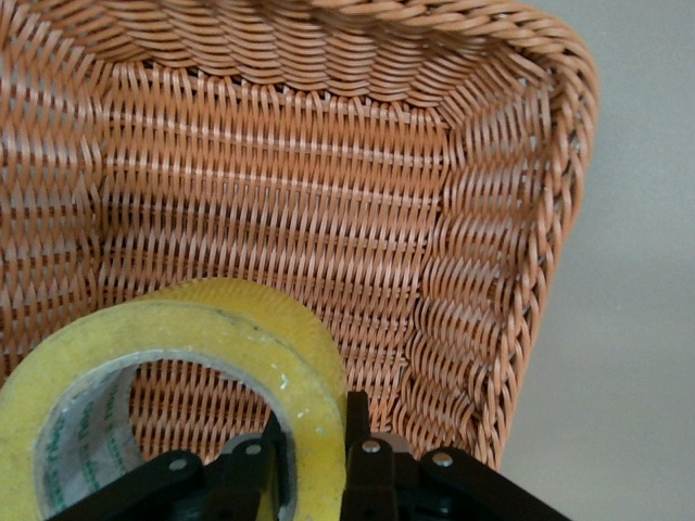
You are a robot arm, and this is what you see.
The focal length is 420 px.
Operator: What is the depth value of the tape located at (207, 358)?
Robot: 11.7 centimeters
Operator: How far is the tape located at (207, 358) to the spot at pixel (482, 472)?
Robot: 7.8 centimeters
Operator: From where this photo was taken, how far away is the spot at pixel (482, 472)?
Robot: 10.3 centimeters
Operator: If you measured straight from the spot at pixel (630, 339) to the spot at pixel (326, 258) with a ruler, what would you get?
Robot: 18.5 centimeters
Operator: Depth of the spot at pixel (326, 258) from the viewer?
Robot: 22.6 centimeters
Operator: As seen in the photo, which lies farther from the camera: the spot at pixel (199, 295) or the spot at pixel (330, 316)?
Robot: the spot at pixel (330, 316)
